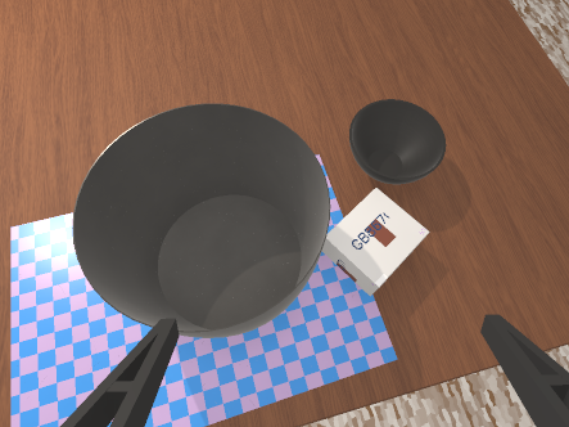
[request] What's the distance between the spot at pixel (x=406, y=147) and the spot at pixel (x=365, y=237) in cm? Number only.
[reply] 17
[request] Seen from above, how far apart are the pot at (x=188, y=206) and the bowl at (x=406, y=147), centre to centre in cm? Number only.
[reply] 25
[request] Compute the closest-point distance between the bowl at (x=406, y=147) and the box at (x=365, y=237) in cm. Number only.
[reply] 1
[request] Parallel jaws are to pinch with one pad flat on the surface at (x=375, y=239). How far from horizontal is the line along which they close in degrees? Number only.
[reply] 90
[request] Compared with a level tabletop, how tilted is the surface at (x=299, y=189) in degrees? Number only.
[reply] 83
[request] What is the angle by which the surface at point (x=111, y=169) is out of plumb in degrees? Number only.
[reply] 1
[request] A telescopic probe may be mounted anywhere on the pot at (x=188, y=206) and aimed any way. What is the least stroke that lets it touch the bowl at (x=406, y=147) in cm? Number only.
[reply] 9
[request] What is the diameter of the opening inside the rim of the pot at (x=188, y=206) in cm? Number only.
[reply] 21
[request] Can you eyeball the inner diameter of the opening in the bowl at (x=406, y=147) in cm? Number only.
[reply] 12
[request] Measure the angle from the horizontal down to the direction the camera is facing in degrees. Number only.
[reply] 65
